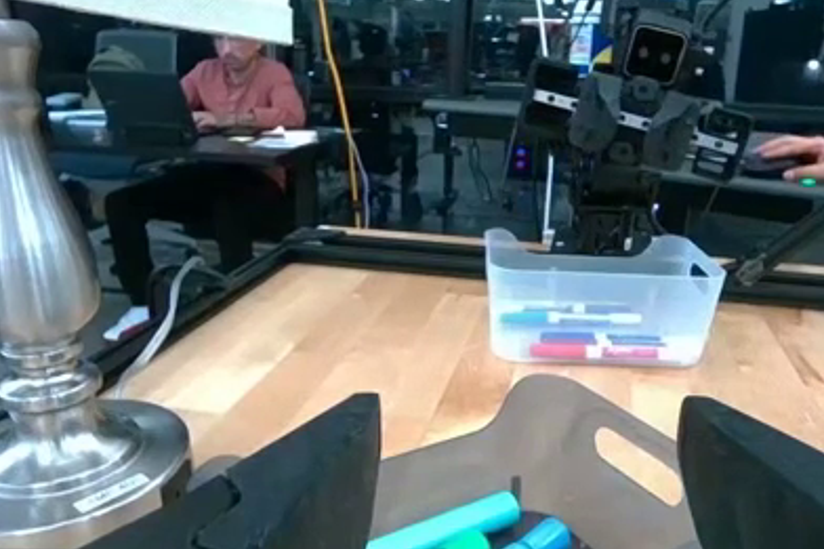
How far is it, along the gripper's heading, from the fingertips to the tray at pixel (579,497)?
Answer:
20.6 centimetres
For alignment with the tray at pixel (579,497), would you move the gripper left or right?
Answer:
right
